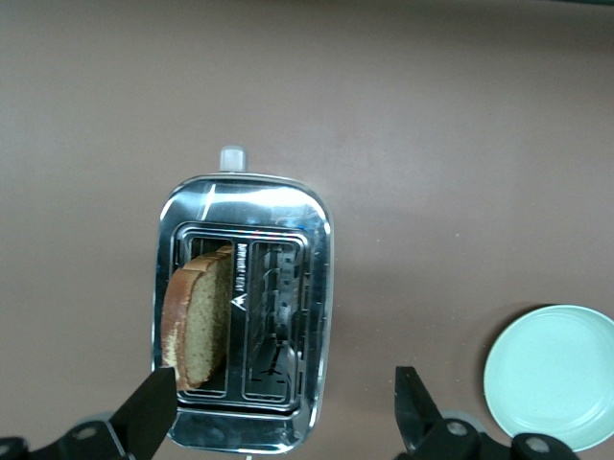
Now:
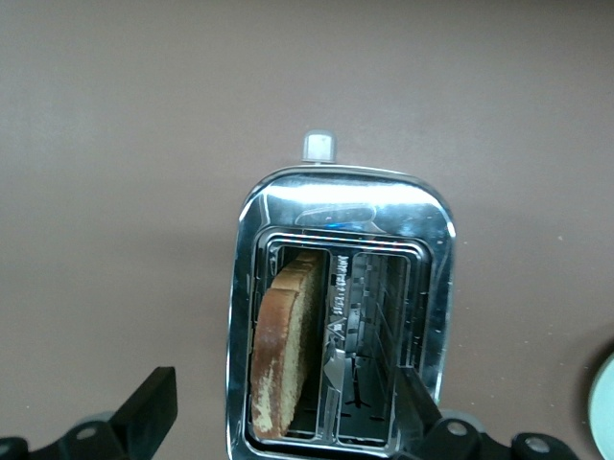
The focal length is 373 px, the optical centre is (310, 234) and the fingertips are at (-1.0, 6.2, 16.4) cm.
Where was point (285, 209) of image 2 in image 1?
[196, 208]
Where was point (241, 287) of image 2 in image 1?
[162, 271]
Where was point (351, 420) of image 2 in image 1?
[261, 383]
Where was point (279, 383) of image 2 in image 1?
[183, 340]
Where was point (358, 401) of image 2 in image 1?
[271, 370]
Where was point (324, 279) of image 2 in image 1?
[232, 265]
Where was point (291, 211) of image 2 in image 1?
[200, 209]
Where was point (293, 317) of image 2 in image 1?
[198, 291]
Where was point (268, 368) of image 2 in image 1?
[173, 328]
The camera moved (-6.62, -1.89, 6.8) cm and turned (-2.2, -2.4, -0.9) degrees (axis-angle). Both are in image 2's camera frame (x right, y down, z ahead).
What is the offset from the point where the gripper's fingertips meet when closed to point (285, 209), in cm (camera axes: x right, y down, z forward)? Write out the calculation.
In image 1: (196, 208)
Lens distortion: small
With the camera's turn undone = (196, 208) rotated by (2.2, 2.4, 0.9) degrees = (213, 192)
Disparity in x = 213 - 285 = -72 px
Pixels from centre = 213 - 310 = -97 px
Depth = (focal length * move right - pixels from centre * move ahead) / disparity = (373 * (-6.62) - (-97) * 6.8) / (-72) = (-2469.26 - (-659.6)) / (-72) = -1809.66 / (-72) = 25.1 cm
Right of the camera = (x - centre x) * depth / focal length = (285 - 310) * 25.1 / 373 = -1.7 cm
Down from the camera = (y - centre y) * depth / focal length = (209 - 234) * 25.1 / 373 = -1.7 cm
Offset = (right, down, depth) - fingertips = (-1.7, -1.7, 25.1) - (-1.0, 6.2, 16.4) = (-0.7, -7.9, 8.7) cm
Between the fingers? no
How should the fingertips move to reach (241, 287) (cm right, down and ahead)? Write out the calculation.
In image 1: (162, 271)
Lens distortion: small
With the camera's turn undone = (162, 271) rotated by (2.2, 2.4, 0.9) degrees = (180, 254)
Disparity in x = 180 - 241 = -61 px
Pixels from centre = 180 - 310 = -130 px
Depth = (focal length * move right - pixels from centre * move ahead) / disparity = (373 * (-6.62) - (-130) * 6.8) / (-61) = (-2469.26 - (-884)) / (-61) = -1585.26 / (-61) = 26.0 cm
Right of the camera = (x - centre x) * depth / focal length = (241 - 310) * 26.0 / 373 = -4.8 cm
Down from the camera = (y - centre y) * depth / focal length = (287 - 234) * 26.0 / 373 = 3.7 cm
Offset = (right, down, depth) - fingertips = (-4.8, 3.7, 26.0) - (-1.0, 6.2, 16.4) = (-3.8, -2.5, 9.6) cm
Between the fingers? no
